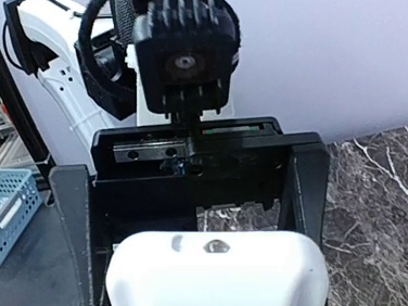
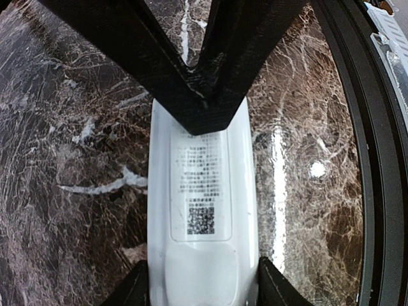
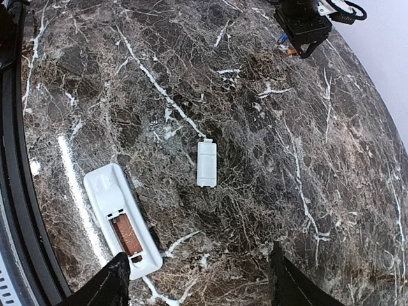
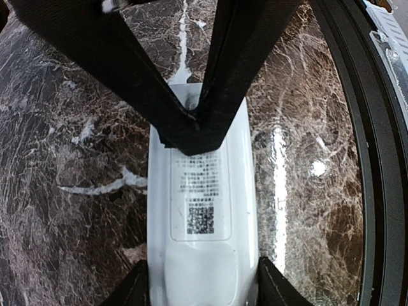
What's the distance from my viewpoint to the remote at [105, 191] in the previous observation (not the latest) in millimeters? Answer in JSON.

{"value_mm": 222}

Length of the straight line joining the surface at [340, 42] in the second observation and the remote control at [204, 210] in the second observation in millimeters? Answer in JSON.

{"value_mm": 175}

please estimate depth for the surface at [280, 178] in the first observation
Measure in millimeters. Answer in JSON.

{"value_mm": 193}

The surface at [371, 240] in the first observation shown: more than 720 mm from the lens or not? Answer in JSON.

{"value": false}

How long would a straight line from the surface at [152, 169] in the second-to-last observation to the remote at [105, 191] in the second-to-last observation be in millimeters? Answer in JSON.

{"value_mm": 63}

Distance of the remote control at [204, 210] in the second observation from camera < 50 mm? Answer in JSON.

{"value": false}

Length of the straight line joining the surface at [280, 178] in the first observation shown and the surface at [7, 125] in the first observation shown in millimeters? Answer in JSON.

{"value_mm": 1144}

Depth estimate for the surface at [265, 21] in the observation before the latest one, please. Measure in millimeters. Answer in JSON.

{"value_mm": 374}

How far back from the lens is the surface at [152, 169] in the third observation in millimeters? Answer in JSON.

{"value_mm": 259}

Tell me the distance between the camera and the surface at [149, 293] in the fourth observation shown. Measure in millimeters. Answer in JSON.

{"value_mm": 85}

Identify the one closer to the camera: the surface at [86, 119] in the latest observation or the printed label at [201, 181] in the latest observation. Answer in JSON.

{"value": "printed label at [201, 181] in the latest observation"}

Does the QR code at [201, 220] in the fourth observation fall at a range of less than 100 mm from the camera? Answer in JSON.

{"value": true}

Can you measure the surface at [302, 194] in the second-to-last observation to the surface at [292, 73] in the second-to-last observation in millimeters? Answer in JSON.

{"value_mm": 211}

